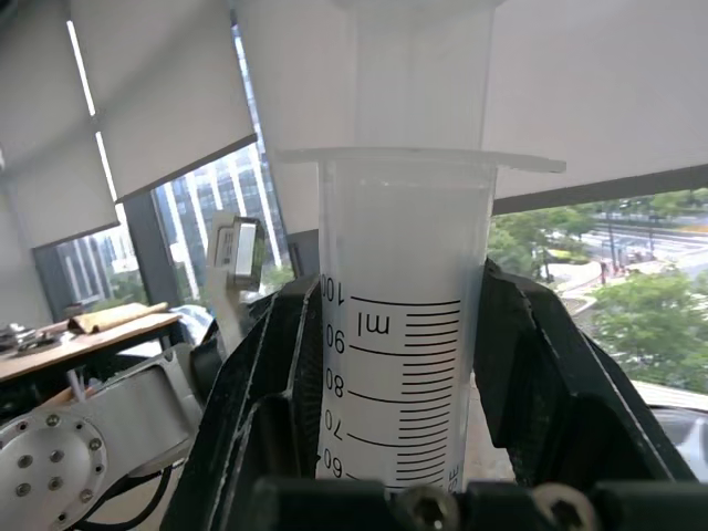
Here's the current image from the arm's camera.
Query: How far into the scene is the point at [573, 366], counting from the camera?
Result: 0.064 metres.
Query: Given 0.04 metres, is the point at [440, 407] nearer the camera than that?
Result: Nope.
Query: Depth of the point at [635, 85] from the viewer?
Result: 0.536 metres.
